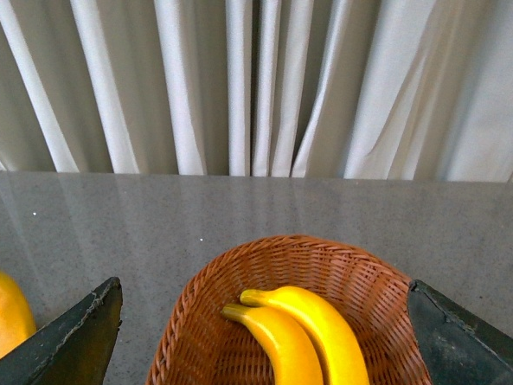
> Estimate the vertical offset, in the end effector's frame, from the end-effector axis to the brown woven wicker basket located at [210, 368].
Down: 8.2 inches.
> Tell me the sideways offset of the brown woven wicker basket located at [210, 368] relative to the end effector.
Left: 1.2 inches.
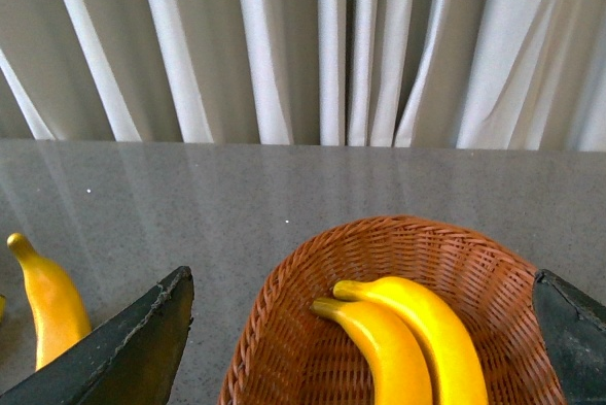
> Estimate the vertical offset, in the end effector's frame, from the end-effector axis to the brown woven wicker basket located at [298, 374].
Down: 8.2 inches.
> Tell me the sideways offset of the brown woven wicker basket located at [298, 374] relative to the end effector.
Left: 1.2 inches.
